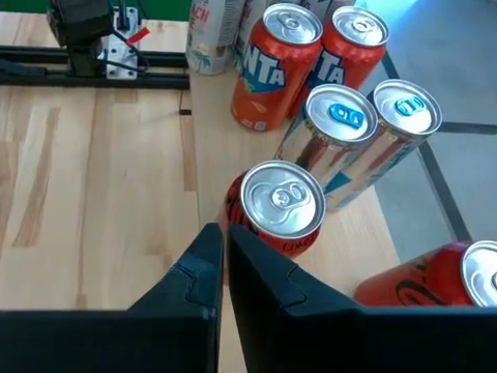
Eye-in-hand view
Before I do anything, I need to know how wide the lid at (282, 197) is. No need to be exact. 2 in
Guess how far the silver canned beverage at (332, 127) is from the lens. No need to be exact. 9 in
